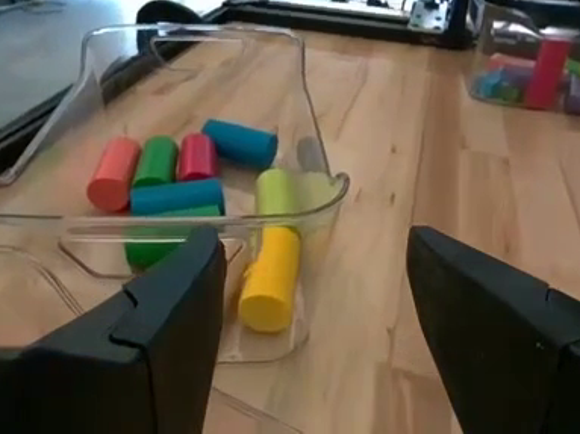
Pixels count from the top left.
**How far is the yellow cylinder located at (270, 274) from where the fingertips are, in inches? Leave out the unit.**
6.8

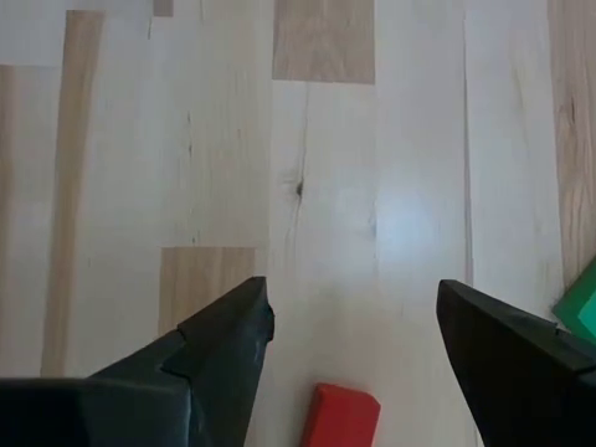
**How far is the red block from where the fingertips are, in inches? Leave out the unit.**
2.6

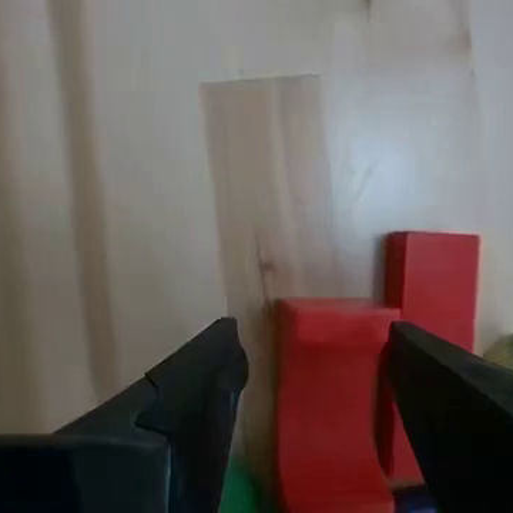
**How far is the red arch-shaped block located at (327, 388) from where the fingertips are, in inches? Leave out the unit.**
0.8

